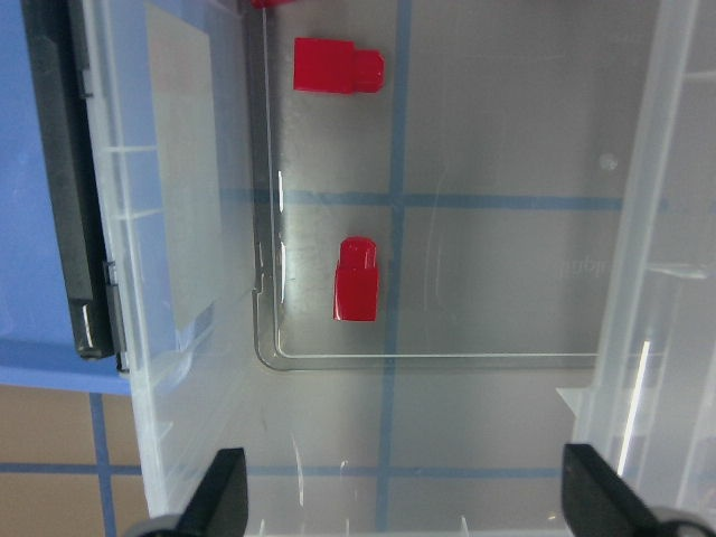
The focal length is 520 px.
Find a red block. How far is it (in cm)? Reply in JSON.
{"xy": [356, 271], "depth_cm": 36.3}
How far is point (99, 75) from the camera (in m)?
0.20
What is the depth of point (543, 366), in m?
0.42
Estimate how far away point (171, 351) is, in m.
0.26
